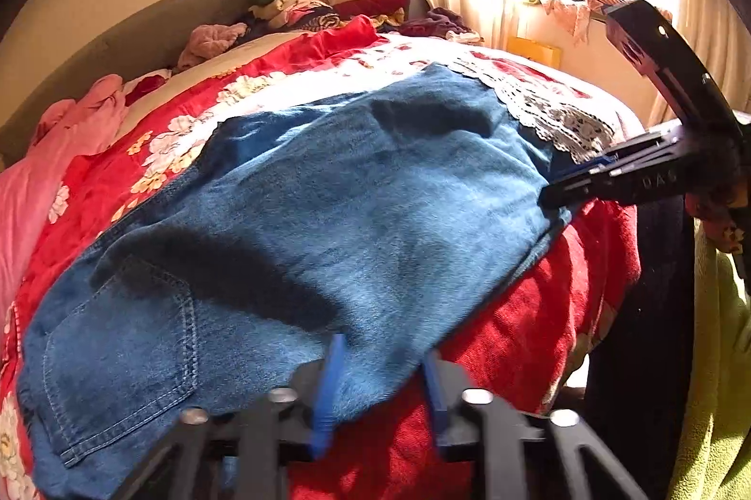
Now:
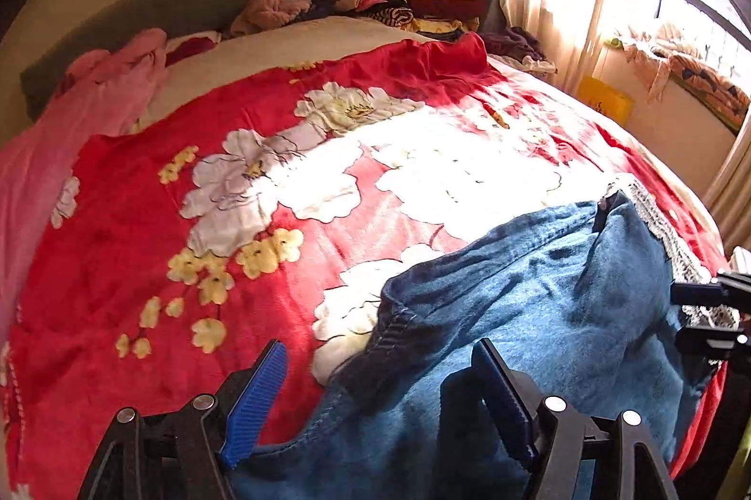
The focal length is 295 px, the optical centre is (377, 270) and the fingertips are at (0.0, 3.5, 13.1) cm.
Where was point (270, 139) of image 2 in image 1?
[198, 116]
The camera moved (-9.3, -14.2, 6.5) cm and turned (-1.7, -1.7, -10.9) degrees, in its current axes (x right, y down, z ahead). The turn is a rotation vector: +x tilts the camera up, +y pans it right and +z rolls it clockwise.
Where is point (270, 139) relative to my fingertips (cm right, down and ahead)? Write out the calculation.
In image 1: (198, 116)
Lens distortion: too large to triangulate
Estimated depth: about 25.7 cm
Right of the camera: about -10.6 cm
Down from the camera: about -13.0 cm
Offset = (right, down, depth) - fingertips = (-10.6, -13.0, 25.7) - (0.0, 3.5, 13.1) = (-10.6, -16.5, 12.6) cm
Between the fingers? no
